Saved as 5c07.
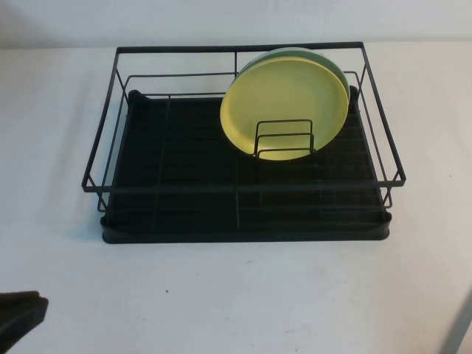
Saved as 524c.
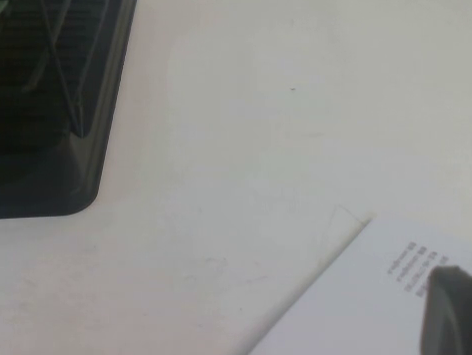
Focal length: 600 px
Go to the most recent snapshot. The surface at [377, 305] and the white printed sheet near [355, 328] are 1.7 cm apart.
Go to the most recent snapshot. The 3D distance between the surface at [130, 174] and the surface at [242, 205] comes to 6.8 cm.
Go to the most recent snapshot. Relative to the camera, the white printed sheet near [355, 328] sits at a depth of 25.1 cm.
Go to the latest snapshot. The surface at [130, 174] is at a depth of 34.0 cm.
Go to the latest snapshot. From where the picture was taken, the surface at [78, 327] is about 26.0 cm away.
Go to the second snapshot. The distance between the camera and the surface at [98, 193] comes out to 32.8 cm.
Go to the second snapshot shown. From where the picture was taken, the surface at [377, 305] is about 26.2 cm away.
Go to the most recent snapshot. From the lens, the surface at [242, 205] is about 31.8 cm away.
